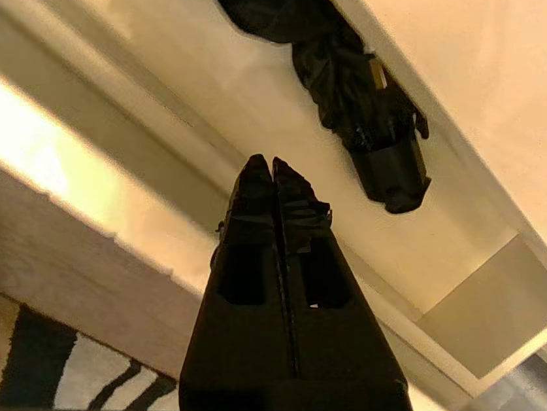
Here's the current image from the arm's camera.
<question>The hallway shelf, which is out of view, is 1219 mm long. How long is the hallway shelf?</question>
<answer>The hallway shelf is 1219 mm long.</answer>
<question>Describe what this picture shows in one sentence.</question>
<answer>A dark two-fingered gripper points toward a crumpled black item lying inside a pale, open drawer-like compartment, with a patterned fabric or rug at the lower left.</answer>
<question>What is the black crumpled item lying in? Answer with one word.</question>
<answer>Drawer</answer>
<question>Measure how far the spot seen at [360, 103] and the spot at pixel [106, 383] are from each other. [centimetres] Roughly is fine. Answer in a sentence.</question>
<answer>It comes to 64 centimetres.</answer>
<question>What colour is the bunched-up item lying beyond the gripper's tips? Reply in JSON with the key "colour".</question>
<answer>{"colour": "black"}</answer>
